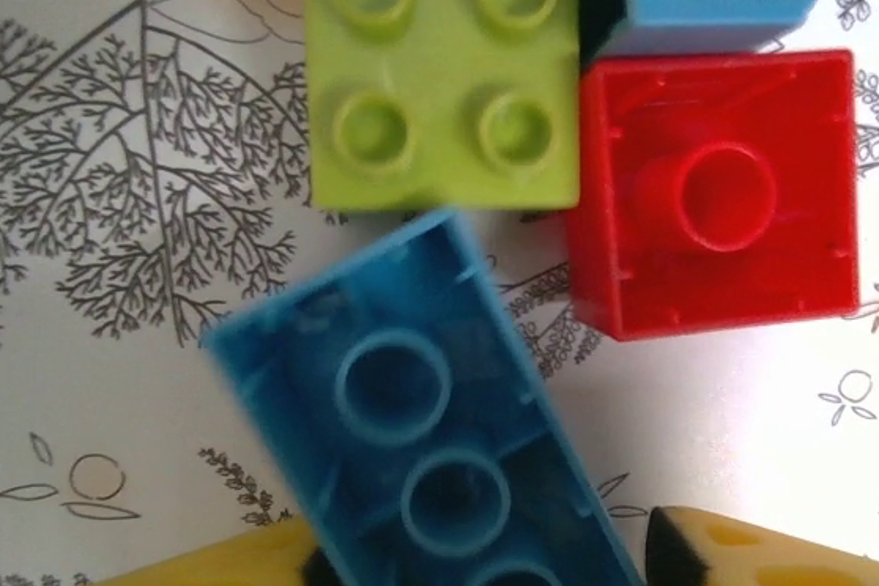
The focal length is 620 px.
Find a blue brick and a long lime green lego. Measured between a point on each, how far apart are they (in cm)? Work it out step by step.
Blue brick: pixel (386, 382), depth ≈ 6.9 cm
Long lime green lego: pixel (443, 65), depth ≈ 6.9 cm
Gap in the image plane ≈ 3.6 cm
Depth gap = 6.9 - 6.9 = 0.0 cm
Distance = √(gap in the image plane² + depth gap²) = √(3.6² + 0.0²) = 3.6 cm
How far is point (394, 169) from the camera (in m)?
0.07
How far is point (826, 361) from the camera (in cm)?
10.1
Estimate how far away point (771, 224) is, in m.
0.08
